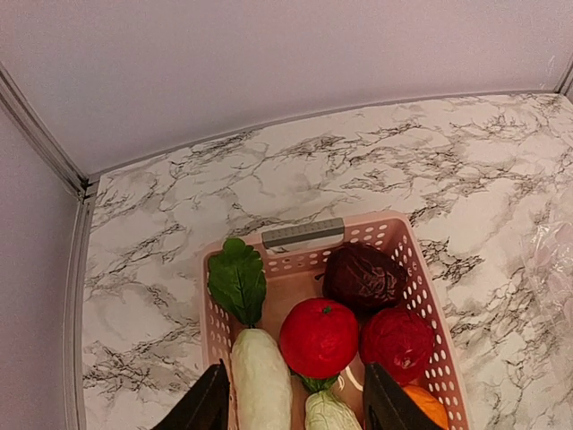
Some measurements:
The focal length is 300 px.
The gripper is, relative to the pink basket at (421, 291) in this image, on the left.
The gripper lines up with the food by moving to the right.
